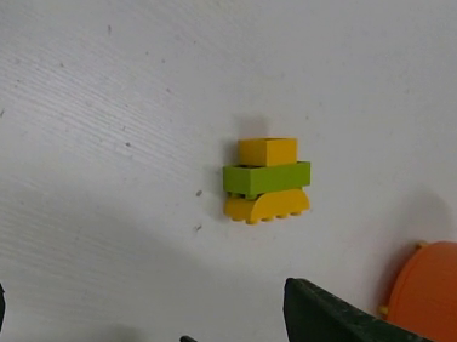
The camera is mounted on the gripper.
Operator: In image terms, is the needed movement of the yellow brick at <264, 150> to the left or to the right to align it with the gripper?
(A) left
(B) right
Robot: A
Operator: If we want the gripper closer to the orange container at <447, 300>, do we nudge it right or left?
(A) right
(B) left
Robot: A
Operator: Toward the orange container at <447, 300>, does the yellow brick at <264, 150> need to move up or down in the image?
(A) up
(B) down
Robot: B
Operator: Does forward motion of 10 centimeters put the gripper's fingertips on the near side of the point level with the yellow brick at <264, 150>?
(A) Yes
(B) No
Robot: A
